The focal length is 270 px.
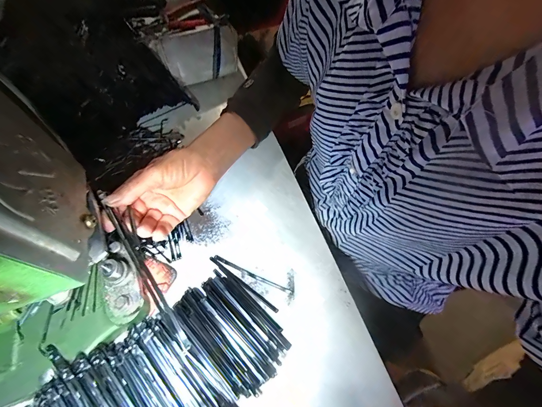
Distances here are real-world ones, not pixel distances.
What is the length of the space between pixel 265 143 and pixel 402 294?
287 millimetres

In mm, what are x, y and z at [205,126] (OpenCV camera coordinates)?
(-107, -127, 443)

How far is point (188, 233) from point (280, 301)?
141 mm

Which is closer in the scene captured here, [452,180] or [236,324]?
[452,180]

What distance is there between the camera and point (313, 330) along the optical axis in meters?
0.292

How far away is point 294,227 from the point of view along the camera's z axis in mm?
346

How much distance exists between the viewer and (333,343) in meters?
0.287

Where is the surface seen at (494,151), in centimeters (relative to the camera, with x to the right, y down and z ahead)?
(12.1, -2.8, 14.6)

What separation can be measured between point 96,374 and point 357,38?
351 mm

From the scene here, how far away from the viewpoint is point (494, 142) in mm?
143

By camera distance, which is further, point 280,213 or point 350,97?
point 280,213

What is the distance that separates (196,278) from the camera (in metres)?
0.313

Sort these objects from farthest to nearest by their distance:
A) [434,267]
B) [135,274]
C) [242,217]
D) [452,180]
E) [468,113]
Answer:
[242,217] > [135,274] > [434,267] > [452,180] > [468,113]

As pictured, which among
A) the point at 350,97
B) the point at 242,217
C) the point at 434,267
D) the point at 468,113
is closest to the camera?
the point at 468,113

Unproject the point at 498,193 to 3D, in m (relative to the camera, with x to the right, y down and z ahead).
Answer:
(0.138, -0.006, 0.163)

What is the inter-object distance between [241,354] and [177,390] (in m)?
0.064

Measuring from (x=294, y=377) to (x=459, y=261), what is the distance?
0.624 feet

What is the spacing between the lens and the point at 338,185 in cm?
28.9

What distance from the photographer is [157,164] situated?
0.284 meters

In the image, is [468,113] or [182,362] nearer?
[468,113]

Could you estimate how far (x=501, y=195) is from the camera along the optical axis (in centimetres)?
16.2

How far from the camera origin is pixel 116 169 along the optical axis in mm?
370
